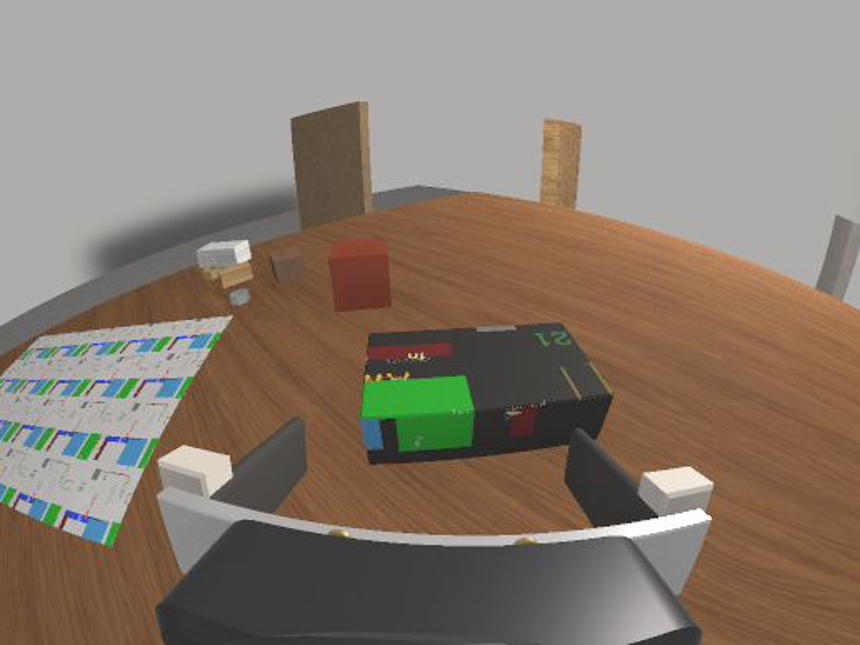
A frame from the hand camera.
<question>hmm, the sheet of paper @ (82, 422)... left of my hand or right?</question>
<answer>left</answer>
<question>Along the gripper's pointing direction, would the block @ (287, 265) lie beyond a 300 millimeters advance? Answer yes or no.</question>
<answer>no</answer>
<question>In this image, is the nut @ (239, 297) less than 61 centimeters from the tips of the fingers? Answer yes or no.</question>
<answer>yes</answer>
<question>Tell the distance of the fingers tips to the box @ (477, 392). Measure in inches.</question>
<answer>about 1.3 inches</answer>
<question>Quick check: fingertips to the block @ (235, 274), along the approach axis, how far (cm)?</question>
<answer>about 20.1 centimeters</answer>
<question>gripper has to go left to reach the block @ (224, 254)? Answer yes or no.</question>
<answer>yes</answer>
